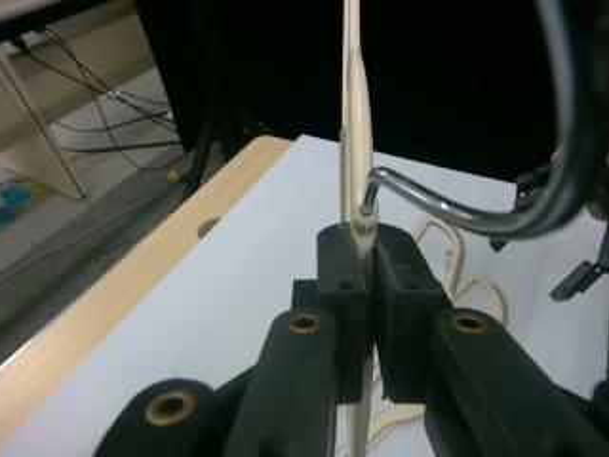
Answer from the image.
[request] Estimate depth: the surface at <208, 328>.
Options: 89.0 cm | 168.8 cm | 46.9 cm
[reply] 46.9 cm
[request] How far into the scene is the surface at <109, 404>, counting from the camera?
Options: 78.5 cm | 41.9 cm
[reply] 41.9 cm
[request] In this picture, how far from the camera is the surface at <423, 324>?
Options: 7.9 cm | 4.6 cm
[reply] 7.9 cm
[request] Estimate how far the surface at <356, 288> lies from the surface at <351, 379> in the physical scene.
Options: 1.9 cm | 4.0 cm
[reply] 1.9 cm
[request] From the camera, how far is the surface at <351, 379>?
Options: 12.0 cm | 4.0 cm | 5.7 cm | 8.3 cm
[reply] 8.3 cm
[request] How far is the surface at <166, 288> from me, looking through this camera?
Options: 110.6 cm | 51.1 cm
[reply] 51.1 cm
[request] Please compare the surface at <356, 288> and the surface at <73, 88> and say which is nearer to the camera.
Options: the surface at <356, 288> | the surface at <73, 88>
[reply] the surface at <356, 288>
